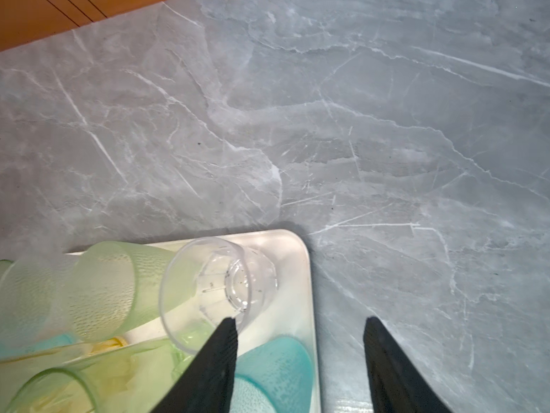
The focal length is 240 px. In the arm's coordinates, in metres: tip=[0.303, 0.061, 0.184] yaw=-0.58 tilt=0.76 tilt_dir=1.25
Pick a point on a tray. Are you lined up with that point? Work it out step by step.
Tray: pixel (300, 252)
Spot straight below the gripper: (340, 286)
Offset right in the picture ~ -0.042 m
Offset up in the picture ~ 0.033 m
Picture right, in the arm's axes = (cos(yaw), sin(yaw)) = (cos(-0.58), sin(-0.58)) = (0.836, -0.548)
Picture up, in the arm's axes = (-sin(yaw), cos(yaw)) = (0.548, 0.836)
Move = offset right * picture right + offset up * picture up = -0.042 * (0.836, -0.548) + 0.033 * (0.548, 0.836) = (-0.017, 0.051) m
New position = tip + move = (0.303, 0.061) + (-0.017, 0.051) = (0.286, 0.112) m
Length of the move = sqrt((-0.017)**2 + 0.051**2) = 0.054 m
Lined up (within 0.02 m)? 0.054 >= 0.02, so no
